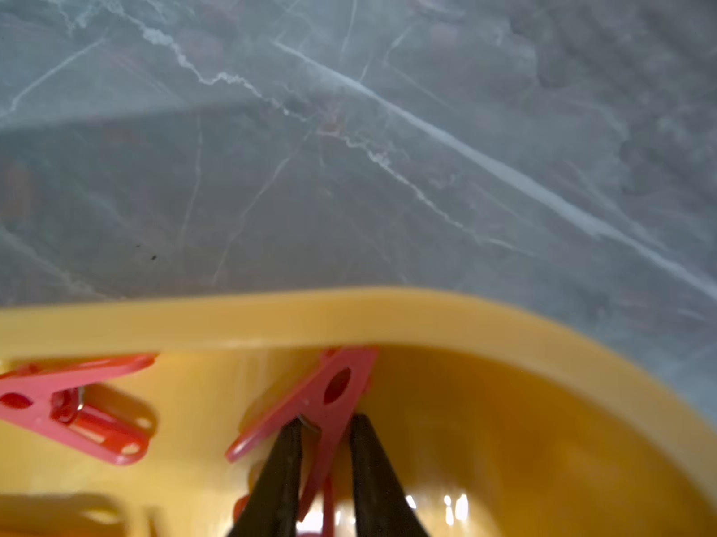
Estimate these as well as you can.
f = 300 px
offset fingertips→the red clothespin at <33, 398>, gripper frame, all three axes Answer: 9 cm to the left, 1 cm up and 0 cm forward
